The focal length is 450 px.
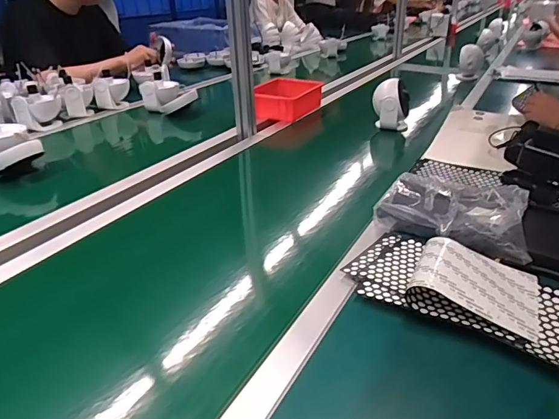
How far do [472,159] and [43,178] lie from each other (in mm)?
1018

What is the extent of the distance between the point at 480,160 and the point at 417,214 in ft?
1.514

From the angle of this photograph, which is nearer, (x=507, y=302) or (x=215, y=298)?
(x=507, y=302)

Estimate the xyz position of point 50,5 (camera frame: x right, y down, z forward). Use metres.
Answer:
(-0.774, -0.692, 1.580)

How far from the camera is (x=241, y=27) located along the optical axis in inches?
42.36

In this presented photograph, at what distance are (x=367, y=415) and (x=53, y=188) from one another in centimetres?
91.5

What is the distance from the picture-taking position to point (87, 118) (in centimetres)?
136.9

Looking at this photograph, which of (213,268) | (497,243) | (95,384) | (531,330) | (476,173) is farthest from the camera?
(213,268)

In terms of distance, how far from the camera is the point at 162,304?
4.162 ft

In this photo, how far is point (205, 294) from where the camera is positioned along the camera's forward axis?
4.437 ft

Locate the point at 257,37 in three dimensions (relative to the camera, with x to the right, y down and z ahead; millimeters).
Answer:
(-123, -981, 2561)

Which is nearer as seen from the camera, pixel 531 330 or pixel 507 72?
pixel 531 330

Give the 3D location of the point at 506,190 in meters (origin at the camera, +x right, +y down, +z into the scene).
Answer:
(0.386, -0.033, 0.734)

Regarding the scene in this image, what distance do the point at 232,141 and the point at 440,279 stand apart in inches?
30.02

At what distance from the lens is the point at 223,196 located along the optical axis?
1.274 m

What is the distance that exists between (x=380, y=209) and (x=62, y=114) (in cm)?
99.3

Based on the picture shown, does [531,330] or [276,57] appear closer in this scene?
[531,330]

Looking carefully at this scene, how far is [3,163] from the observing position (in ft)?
3.133

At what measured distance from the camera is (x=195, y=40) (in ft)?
7.927

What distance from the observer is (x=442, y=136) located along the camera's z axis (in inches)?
45.22

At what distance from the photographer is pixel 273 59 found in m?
1.864

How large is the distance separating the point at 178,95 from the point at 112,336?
711 mm

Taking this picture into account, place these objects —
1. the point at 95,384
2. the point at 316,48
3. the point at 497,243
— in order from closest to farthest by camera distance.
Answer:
1. the point at 497,243
2. the point at 95,384
3. the point at 316,48
